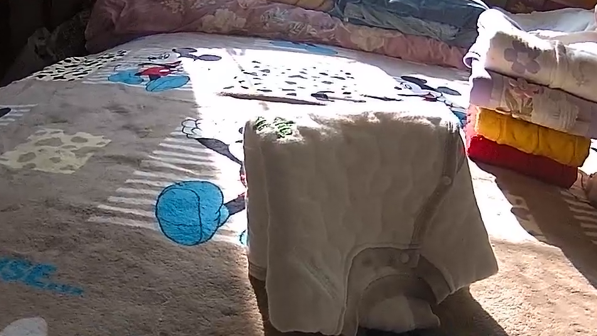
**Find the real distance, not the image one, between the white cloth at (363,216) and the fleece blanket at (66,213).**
32.1 centimetres

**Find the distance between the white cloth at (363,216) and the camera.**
38.6 centimetres

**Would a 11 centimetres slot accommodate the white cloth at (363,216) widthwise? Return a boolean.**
false

